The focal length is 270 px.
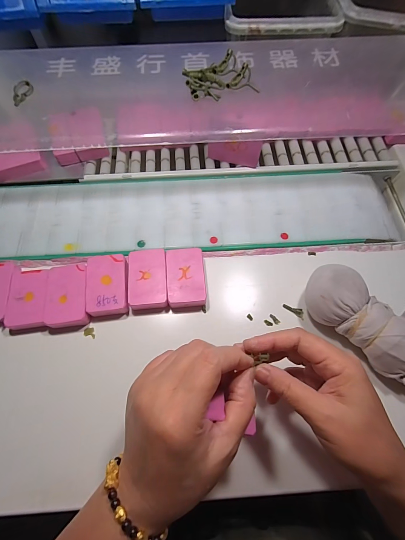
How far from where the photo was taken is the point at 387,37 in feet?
1.24

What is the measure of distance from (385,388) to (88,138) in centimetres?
52.3

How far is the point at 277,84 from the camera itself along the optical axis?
0.33 m

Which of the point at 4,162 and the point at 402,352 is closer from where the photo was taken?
the point at 402,352

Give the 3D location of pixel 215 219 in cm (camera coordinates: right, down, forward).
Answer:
(1.8, -6.9, 36.7)

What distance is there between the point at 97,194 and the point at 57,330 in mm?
194

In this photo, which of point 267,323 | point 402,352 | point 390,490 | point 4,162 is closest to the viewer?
point 390,490

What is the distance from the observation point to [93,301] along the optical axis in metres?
0.31

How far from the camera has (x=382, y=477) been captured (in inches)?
7.03

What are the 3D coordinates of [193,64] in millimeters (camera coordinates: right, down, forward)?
(-12, -270, 353)

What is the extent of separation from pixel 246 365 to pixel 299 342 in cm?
5.3

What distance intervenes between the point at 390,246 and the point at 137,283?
0.34m

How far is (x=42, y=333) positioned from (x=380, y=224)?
18.09 inches

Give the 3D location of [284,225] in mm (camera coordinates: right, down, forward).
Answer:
(113, -61, 367)

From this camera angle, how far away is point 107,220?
36.6 centimetres

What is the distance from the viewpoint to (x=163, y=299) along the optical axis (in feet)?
1.02

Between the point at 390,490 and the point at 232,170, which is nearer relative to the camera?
the point at 390,490

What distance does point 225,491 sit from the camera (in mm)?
257

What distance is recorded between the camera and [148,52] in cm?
35.9

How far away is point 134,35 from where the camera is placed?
1.849 ft

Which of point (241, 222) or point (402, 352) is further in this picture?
point (241, 222)

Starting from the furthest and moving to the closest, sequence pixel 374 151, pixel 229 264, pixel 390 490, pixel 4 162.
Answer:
1. pixel 374 151
2. pixel 4 162
3. pixel 229 264
4. pixel 390 490

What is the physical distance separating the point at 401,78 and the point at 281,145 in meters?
0.21
